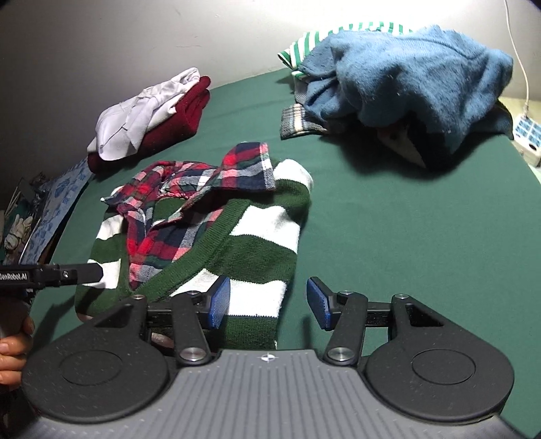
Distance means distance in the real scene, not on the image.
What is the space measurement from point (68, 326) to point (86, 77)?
25.60 inches

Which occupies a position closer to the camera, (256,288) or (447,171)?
(256,288)

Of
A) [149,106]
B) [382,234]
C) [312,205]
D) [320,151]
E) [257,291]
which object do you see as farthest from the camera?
[149,106]

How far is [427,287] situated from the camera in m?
0.16

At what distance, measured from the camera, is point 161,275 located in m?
0.17

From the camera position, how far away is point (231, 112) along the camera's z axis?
43.1 centimetres

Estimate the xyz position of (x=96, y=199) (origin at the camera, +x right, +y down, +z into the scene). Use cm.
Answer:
(-33.6, -3.9, 41.0)

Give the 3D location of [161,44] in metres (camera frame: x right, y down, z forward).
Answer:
(-0.255, -0.419, 0.455)

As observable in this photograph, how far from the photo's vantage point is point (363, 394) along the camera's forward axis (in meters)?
0.04

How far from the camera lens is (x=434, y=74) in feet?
0.56

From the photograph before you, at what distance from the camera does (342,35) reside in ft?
0.80

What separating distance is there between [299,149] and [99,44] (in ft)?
2.01

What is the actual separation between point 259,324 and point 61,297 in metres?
0.35

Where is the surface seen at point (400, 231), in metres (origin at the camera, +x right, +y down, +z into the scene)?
(0.115, 0.011, 0.198)

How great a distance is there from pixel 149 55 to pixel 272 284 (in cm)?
61.7

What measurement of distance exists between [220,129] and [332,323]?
383 millimetres

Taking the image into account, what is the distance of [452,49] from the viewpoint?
6.58 inches

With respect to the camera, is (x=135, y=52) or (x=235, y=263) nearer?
(x=235, y=263)

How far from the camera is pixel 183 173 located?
10.30 inches

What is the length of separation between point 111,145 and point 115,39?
0.32 metres

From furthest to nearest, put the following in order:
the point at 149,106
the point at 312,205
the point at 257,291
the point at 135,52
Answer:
the point at 135,52, the point at 149,106, the point at 312,205, the point at 257,291

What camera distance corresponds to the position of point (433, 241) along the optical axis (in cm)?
18.1
